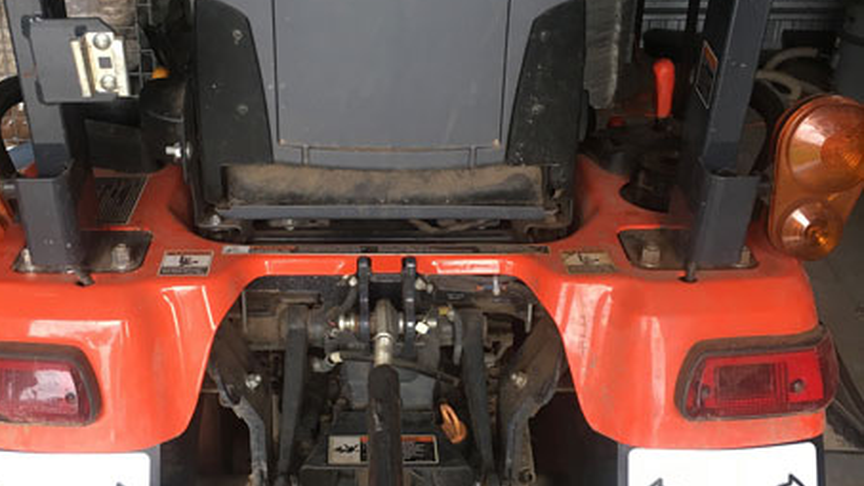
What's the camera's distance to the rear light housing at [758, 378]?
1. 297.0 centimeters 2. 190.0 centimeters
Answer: 2
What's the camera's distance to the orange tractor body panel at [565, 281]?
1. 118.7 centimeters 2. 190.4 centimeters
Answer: 2
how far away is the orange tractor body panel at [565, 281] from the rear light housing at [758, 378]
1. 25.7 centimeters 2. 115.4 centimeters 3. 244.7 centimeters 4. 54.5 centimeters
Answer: 1
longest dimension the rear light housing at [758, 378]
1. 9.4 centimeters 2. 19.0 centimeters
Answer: 2
